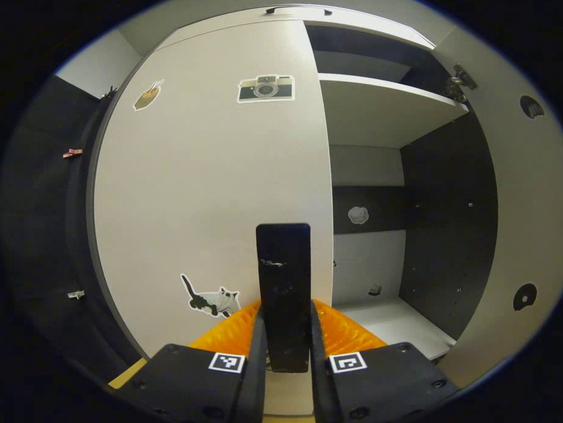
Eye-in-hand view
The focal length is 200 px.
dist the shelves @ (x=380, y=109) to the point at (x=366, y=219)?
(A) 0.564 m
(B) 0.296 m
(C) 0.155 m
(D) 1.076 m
(B) 0.296 m
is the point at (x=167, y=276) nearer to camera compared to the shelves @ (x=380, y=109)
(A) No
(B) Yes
(B) Yes
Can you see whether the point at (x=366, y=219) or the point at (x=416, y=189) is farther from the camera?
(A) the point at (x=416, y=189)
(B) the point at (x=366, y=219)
(B) the point at (x=366, y=219)
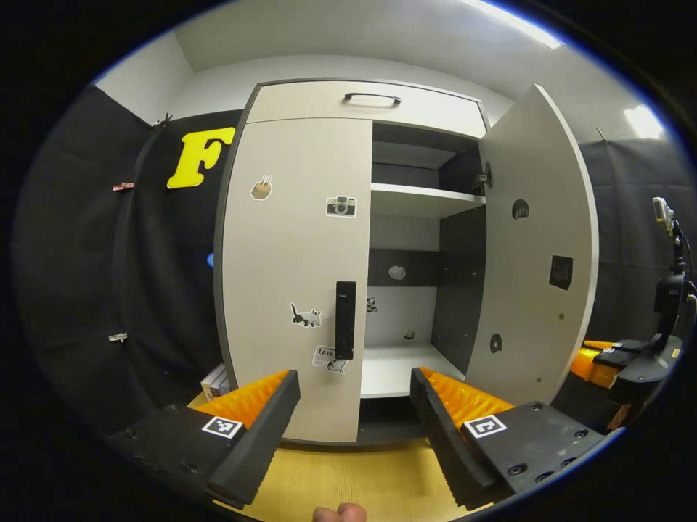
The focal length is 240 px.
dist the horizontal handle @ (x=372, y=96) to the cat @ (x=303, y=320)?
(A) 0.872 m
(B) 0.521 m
(B) 0.521 m
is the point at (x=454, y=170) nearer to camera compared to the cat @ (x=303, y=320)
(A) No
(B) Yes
(A) No
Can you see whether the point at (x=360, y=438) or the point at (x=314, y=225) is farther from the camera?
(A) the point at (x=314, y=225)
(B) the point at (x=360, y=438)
(B) the point at (x=360, y=438)
